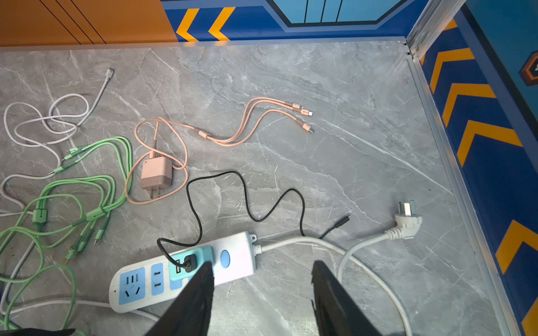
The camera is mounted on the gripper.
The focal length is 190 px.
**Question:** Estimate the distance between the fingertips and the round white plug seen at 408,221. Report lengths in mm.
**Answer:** 259

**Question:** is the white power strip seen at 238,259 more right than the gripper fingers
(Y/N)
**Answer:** N

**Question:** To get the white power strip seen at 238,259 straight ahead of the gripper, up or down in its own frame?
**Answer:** down

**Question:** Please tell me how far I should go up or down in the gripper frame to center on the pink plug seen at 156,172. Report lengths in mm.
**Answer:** 59 down

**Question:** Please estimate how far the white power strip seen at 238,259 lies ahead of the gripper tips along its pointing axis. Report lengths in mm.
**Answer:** 108

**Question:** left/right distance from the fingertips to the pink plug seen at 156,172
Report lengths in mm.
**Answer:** 173 to the left

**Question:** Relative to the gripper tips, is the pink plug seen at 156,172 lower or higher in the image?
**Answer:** higher

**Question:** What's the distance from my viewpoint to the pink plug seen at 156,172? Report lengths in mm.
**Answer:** 302

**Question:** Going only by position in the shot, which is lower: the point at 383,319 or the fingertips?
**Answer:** the point at 383,319

